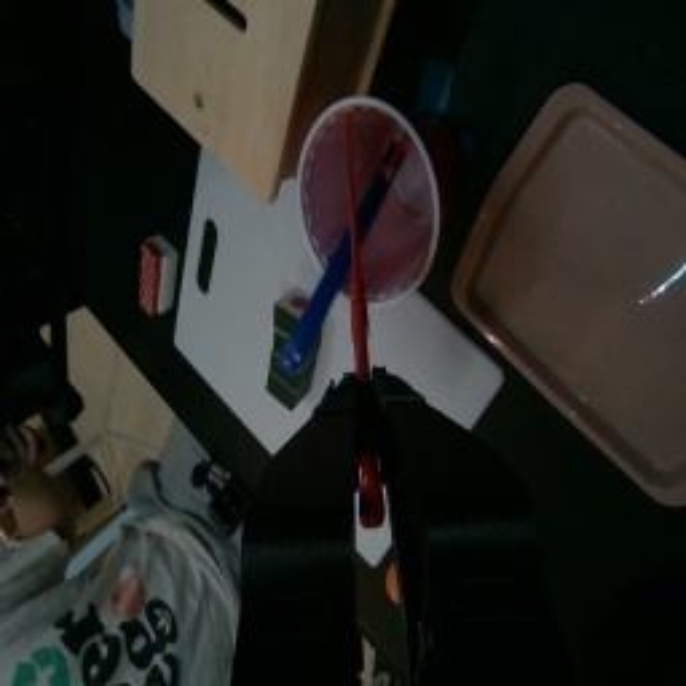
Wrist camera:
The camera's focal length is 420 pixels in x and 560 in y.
<question>What's the depth to the surface at x=231, y=432? Tell me briefly.</question>
<answer>Approximately 596 mm.</answer>
<question>Work out how far the surface at x=539, y=352 is from the camera's viewpoint. Tell me briefly.</question>
<answer>Maybe 342 mm.</answer>
<question>Which is at a greater distance from the camera, the surface at x=73, y=411 or the surface at x=111, y=446? Tell me briefly.</question>
<answer>The surface at x=111, y=446 is farther.</answer>
<question>Distance of the surface at x=384, y=79 from the lens? Tell me briefly.</question>
<answer>Estimated at 335 mm.</answer>
<question>How far is the surface at x=472, y=419 from where the picture was taken? Tell me briefly.</question>
<answer>I'd estimate 391 mm.</answer>
<question>Now find how far the surface at x=231, y=432 is from the surface at x=472, y=419. Tell me briefly.</question>
<answer>About 350 mm.</answer>
